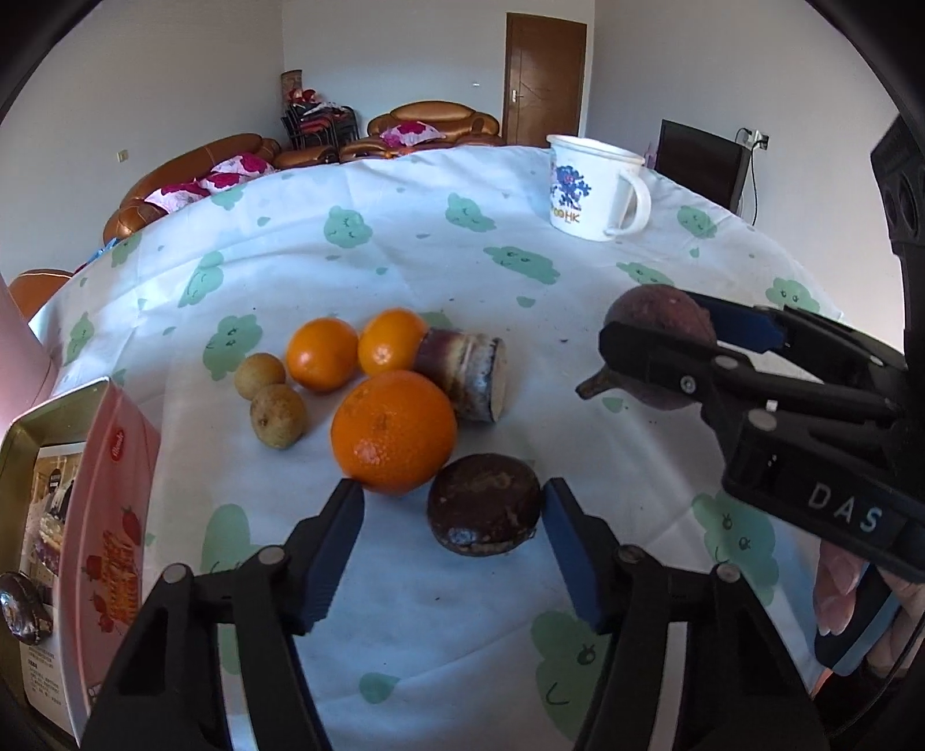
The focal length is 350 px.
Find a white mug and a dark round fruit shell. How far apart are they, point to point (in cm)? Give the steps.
White mug: at (595, 181), depth ≈ 25.5 cm
Dark round fruit shell: at (486, 499), depth ≈ 10.7 cm
Gap across the image ≈ 25.3 cm
Depth gap = 25.5 - 10.7 = 14.8 cm
Total distance = √(gap across the image² + depth gap²) = √(25.3² + 14.8²) = 29.3 cm
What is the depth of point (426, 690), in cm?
8.4
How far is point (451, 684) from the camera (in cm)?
8.5
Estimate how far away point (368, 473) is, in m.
0.11
